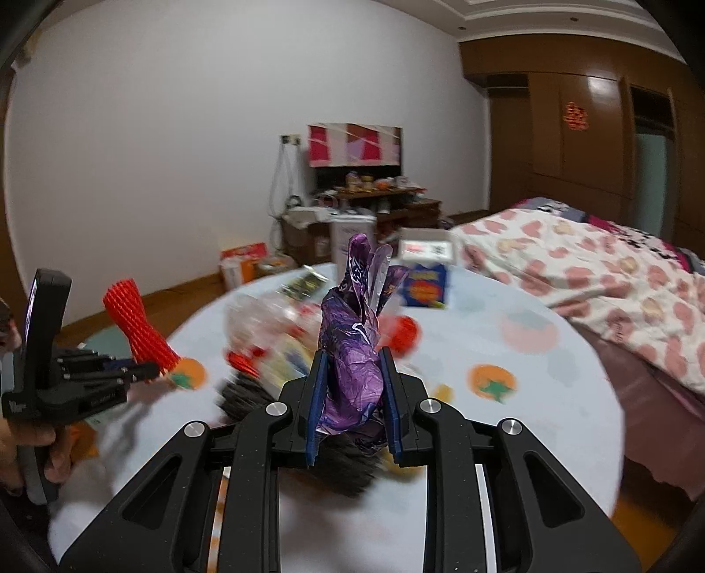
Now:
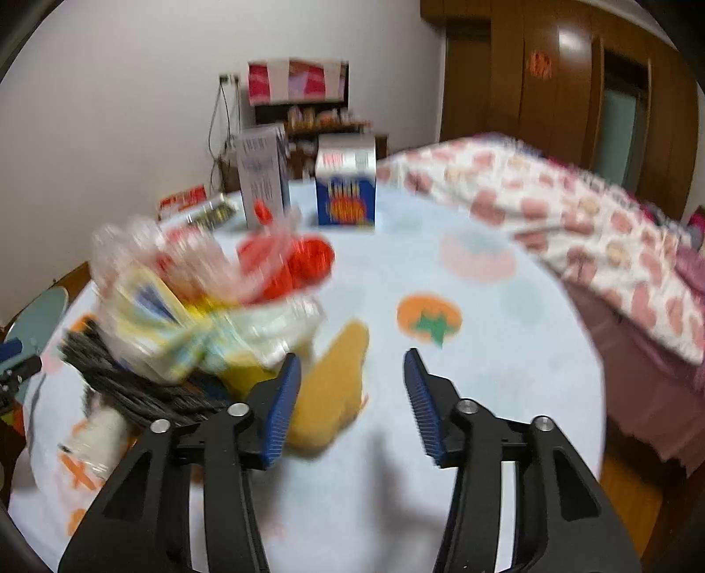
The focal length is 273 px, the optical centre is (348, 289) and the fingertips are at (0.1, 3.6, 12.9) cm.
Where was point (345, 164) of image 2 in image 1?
[425, 253]
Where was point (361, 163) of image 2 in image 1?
[438, 253]
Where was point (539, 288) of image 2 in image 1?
[577, 354]
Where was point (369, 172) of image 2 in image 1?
[444, 261]
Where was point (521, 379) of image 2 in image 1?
[559, 428]
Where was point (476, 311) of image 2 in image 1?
[528, 376]
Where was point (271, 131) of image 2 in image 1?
[363, 221]
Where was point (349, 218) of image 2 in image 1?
[427, 299]
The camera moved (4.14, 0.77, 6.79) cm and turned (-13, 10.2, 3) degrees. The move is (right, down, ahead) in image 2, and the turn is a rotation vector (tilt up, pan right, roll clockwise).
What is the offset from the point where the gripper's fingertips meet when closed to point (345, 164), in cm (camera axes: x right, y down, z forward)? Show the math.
In image 1: (425, 253)
Lens distortion: too large to triangulate
Estimated depth ≈ 29.5 cm
Right of the camera ≈ -0.4 cm
Down from the camera ≈ -14.5 cm
Offset = (right, down, depth) - fingertips = (-0.4, -14.5, 29.5) - (0.1, 3.6, 12.9) = (-0.5, -18.1, 16.6) cm
Between the fingers? no
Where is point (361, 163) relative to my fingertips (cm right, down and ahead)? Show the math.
In image 1: (438, 253)
Lens distortion: too large to triangulate
Estimated depth ≈ 29.5 cm
Right of the camera ≈ 1.6 cm
Down from the camera ≈ -14.7 cm
Offset = (right, down, depth) - fingertips = (1.6, -14.7, 29.5) - (0.1, 3.6, 12.9) = (1.5, -18.3, 16.6) cm
Between the fingers? no
